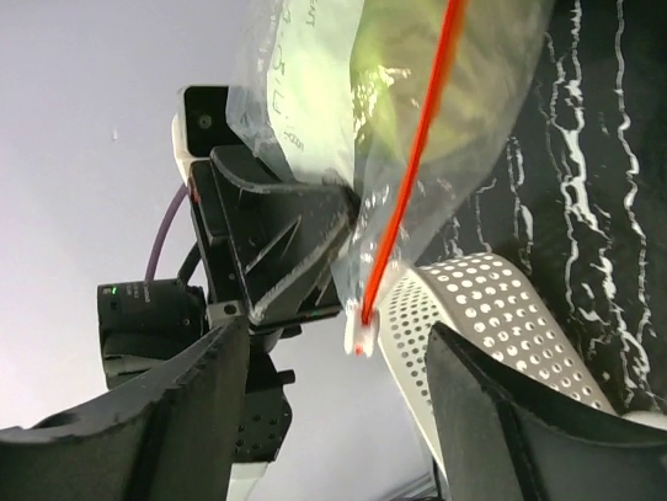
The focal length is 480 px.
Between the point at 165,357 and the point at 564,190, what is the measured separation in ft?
0.88

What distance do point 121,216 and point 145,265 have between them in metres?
0.08

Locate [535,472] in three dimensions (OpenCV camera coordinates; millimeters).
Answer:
(28, 30, 64)

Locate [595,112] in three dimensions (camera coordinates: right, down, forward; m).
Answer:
(0.142, -0.075, 0.259)

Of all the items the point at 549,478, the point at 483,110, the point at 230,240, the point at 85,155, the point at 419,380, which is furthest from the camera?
the point at 85,155

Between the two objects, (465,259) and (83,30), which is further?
(83,30)

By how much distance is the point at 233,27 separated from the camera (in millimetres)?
614

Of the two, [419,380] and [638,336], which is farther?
[419,380]

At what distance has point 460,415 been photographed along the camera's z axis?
103 mm

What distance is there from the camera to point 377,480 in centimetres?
96.1

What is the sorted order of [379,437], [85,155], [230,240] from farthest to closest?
[379,437] → [85,155] → [230,240]

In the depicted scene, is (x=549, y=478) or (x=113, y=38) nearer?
(x=549, y=478)

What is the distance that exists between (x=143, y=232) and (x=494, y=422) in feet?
2.12

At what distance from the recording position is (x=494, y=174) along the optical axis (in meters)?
0.37

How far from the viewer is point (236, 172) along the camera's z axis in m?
0.24

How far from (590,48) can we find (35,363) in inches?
28.90

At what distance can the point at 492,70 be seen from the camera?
160mm

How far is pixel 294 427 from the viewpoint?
842 mm

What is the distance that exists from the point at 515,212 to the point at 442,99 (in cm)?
23.6

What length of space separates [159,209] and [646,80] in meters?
0.58

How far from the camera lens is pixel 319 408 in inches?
33.41

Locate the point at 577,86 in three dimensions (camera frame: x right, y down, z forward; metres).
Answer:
(0.134, -0.090, 0.263)

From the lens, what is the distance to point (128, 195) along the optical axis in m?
0.64
